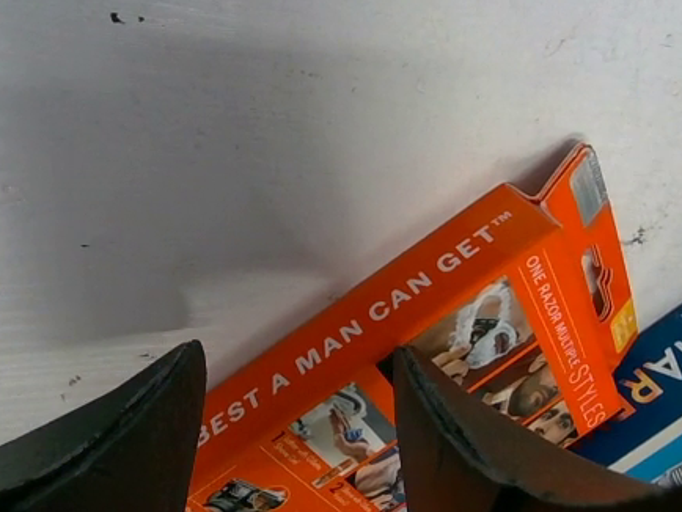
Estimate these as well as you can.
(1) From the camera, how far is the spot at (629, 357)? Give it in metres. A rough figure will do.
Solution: 0.23
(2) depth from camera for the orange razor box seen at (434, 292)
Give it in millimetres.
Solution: 159
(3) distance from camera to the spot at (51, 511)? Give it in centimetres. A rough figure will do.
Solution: 6
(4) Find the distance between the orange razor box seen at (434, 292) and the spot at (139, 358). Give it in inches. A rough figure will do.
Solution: 3
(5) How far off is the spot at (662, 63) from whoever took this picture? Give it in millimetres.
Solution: 171
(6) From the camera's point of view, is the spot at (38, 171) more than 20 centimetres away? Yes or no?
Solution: no
